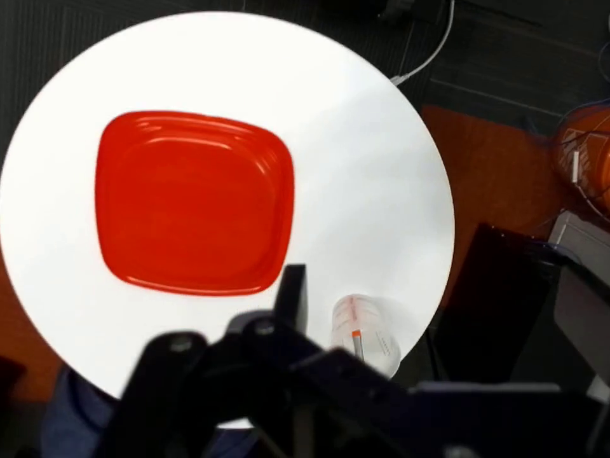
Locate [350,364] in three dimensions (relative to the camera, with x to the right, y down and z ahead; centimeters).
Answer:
(0.9, 2.7, 9.3)

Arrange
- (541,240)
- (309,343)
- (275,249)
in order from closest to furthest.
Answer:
(309,343) → (275,249) → (541,240)

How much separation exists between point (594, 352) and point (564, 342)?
1.066m

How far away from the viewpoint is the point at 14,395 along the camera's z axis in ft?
5.088

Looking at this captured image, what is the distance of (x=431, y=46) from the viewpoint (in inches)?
48.93

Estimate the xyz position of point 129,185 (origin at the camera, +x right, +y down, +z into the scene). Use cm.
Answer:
(-21.2, -5.3, 59.0)

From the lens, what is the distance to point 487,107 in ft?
4.394

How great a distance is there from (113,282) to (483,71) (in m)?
1.140

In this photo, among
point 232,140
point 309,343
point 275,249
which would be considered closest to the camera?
point 309,343

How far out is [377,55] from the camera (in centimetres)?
123.4

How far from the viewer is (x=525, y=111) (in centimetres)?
134.2

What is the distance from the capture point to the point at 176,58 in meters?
0.559

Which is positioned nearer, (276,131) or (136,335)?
(276,131)

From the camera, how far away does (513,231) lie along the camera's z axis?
1415mm

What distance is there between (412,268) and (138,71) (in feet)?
1.436

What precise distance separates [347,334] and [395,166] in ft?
0.753

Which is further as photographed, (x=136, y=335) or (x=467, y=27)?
(x=467, y=27)

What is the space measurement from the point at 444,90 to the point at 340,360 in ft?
4.464

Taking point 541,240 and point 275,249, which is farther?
point 541,240

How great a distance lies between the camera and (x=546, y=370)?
1061 millimetres

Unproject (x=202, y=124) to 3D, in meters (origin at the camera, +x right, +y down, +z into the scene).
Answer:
(-0.123, -0.126, 0.576)

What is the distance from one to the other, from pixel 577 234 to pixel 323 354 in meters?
1.346

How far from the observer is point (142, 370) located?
102 mm
